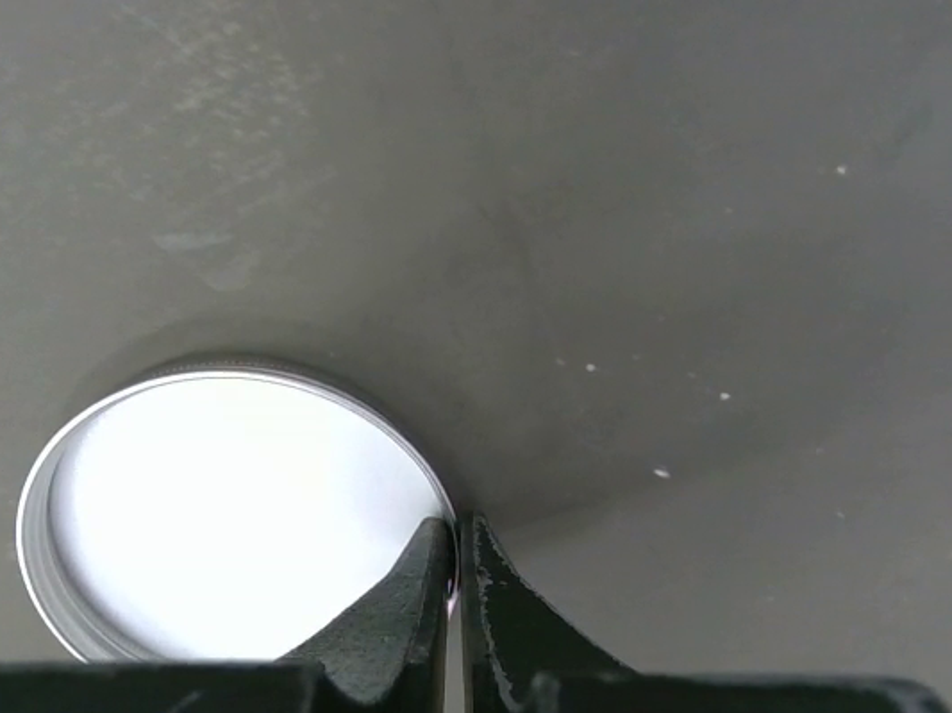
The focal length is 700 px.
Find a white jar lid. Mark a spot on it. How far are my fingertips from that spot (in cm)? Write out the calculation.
Where the fingertips would meet: at (455, 530), depth ~ 14.9 cm
White jar lid: at (233, 510), depth ~ 14.2 cm
Ahead = object depth - fingertip depth = 14.2 - 14.9 = -0.7 cm
Right of the fingertips ~ -4.5 cm
Down from the fingertips ~ -0.5 cm
Straight-line distance = sqrt(ahead**2 + right**2 + down**2) = sqrt((-0.7)**2 + (-4.5)**2 + (-0.5)**2) = 4.6 cm
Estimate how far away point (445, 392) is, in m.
0.14
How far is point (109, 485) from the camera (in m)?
0.14
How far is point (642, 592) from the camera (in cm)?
16.5
